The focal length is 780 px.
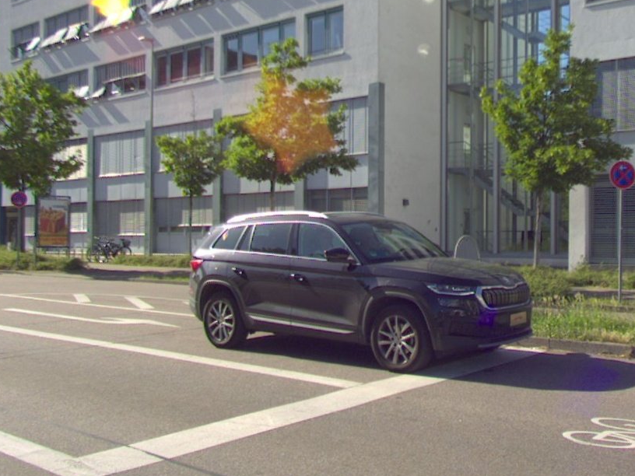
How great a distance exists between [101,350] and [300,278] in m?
2.89

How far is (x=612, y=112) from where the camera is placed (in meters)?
23.5

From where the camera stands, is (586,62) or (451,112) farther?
(451,112)

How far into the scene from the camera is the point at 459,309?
7.52 meters

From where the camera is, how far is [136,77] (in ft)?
135

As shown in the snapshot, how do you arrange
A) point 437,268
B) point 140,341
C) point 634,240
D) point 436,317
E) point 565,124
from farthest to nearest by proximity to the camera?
point 634,240
point 565,124
point 140,341
point 437,268
point 436,317

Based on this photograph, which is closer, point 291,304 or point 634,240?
point 291,304

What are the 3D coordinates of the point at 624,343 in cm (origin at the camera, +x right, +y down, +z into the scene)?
(351, 117, 863)

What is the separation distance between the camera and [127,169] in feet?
137

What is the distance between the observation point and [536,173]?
2074 centimetres

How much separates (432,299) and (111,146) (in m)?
37.4

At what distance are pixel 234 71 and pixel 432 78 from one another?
9674mm

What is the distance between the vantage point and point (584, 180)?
841 inches

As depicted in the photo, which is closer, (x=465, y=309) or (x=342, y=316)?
(x=465, y=309)

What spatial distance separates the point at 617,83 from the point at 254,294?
18.1 meters

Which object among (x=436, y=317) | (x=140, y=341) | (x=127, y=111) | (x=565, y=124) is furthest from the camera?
(x=127, y=111)

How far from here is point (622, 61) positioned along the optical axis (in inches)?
920

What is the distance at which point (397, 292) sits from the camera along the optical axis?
7.80 meters

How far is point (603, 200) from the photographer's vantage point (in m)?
23.9

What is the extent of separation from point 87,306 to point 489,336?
1060 centimetres

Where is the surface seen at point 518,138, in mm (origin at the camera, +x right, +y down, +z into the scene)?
(5632, -2686, 21271)

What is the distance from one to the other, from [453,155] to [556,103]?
1329 centimetres

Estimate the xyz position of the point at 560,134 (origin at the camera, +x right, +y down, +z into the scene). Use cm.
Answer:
(646, -265, 2006)
